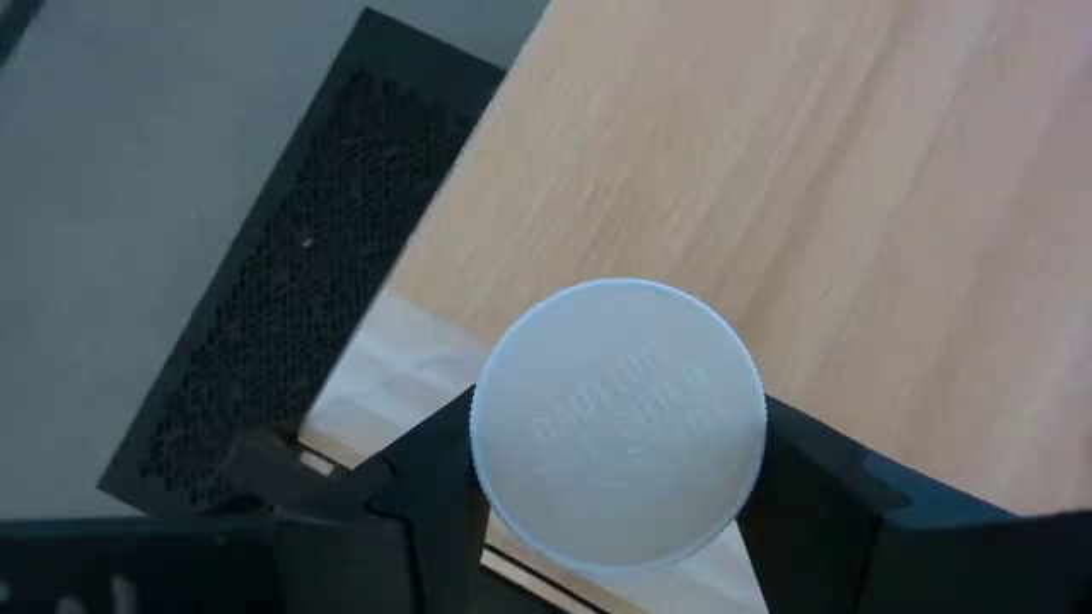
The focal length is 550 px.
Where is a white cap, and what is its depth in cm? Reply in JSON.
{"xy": [618, 423], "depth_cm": 8.1}
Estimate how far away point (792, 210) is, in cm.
16.2
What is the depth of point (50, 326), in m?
1.150
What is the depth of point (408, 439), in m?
0.079
